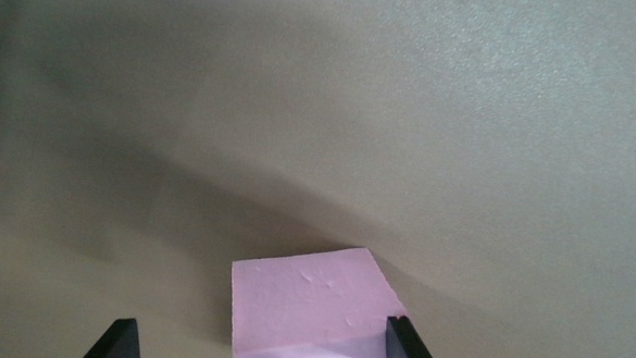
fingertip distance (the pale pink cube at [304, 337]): 1.0in
